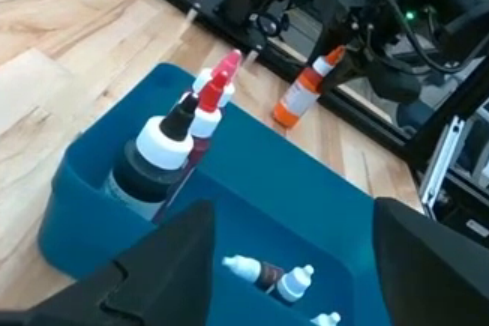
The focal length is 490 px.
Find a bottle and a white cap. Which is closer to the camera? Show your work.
Bottle: pixel (302, 95), depth ~ 58.9 cm
White cap: pixel (296, 281), depth ~ 32.0 cm
Compare the depths: 32.0 < 58.9
Closer to the camera: white cap
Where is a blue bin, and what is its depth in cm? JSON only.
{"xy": [291, 217], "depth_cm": 43.9}
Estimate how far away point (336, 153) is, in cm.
65.6
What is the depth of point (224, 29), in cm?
71.9
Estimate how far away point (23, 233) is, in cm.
27.7
